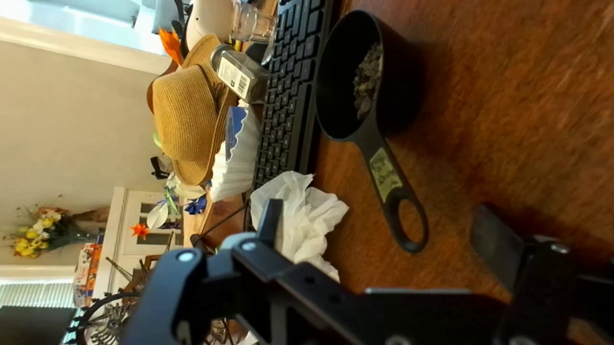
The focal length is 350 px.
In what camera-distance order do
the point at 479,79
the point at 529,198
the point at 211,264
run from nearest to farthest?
the point at 211,264, the point at 529,198, the point at 479,79

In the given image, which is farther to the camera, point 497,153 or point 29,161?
point 29,161

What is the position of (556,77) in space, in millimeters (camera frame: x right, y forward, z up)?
(106, 151, 41)

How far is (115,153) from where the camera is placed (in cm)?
200.7

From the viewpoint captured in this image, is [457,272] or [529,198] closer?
[529,198]

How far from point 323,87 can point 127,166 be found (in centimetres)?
211.5

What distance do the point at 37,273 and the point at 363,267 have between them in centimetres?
233.7

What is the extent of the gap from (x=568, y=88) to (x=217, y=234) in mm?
649

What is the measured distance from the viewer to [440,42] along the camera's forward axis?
215mm

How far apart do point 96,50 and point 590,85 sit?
1952 mm

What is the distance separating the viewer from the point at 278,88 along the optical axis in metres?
0.408

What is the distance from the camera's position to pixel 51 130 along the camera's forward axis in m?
1.813

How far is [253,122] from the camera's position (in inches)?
18.65

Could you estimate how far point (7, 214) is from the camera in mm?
2037

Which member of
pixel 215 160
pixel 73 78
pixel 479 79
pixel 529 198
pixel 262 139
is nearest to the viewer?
pixel 529 198

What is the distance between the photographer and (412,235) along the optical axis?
21.9cm

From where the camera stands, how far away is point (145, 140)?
6.591 ft

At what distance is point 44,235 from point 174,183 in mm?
1683

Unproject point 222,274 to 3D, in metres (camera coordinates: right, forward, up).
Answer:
(-0.027, 0.111, -0.032)

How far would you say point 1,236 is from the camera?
6.604 ft

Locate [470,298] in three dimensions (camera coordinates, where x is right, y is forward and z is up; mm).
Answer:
(43, 94, -33)

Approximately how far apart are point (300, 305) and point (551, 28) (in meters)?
0.161

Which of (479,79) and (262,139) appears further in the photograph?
(262,139)
